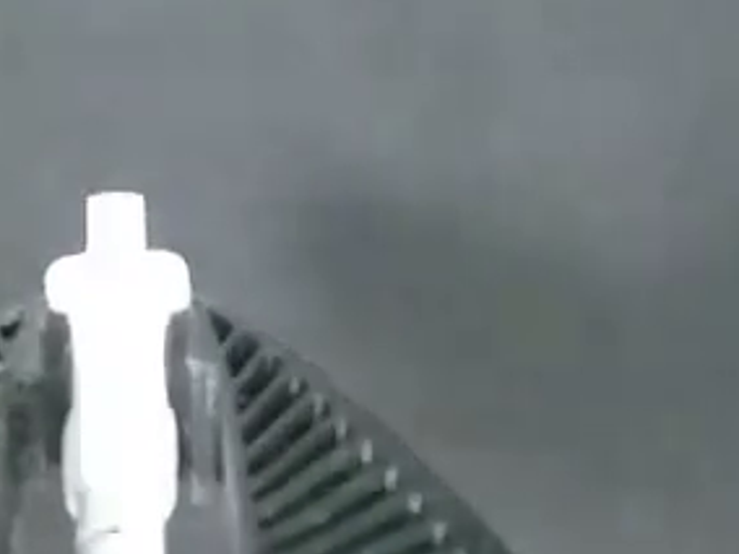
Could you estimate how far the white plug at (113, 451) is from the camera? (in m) 0.12 meters
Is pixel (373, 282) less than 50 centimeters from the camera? yes
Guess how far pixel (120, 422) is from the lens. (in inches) 5 inches
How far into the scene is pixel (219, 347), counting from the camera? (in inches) 5 inches
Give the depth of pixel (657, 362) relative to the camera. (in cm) 20 centimeters
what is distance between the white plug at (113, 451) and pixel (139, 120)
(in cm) 7 centimeters
